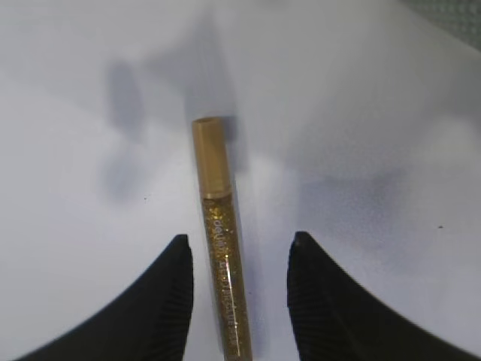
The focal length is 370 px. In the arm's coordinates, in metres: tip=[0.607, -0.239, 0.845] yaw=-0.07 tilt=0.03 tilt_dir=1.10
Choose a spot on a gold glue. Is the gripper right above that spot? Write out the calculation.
Gold glue: pixel (222, 249)
Where the gripper would land: (235, 189)
Error right in the picture ≈ -0.005 m
Error up in the picture ≈ -0.025 m
Picture right, in the arm's axes = (cos(yaw), sin(yaw)) = (cos(-0.07), sin(-0.07)) = (0.998, -0.070)
Picture up, in the arm's axes = (-sin(yaw), cos(yaw)) = (0.070, 0.998)
Move = error right · picture right + error up · picture up = -0.005 · (0.998, -0.070) + (-0.025) · (0.070, 0.998) = (-0.007, -0.025) m
Target = tip + move = (0.607, -0.239) + (-0.007, -0.025) = (0.600, -0.264) m
Length of the move = √((-0.007)² + (-0.025)²) = 0.026 m
Lined up (within 0.02 m)? 0.026 ≥ 0.02, so no
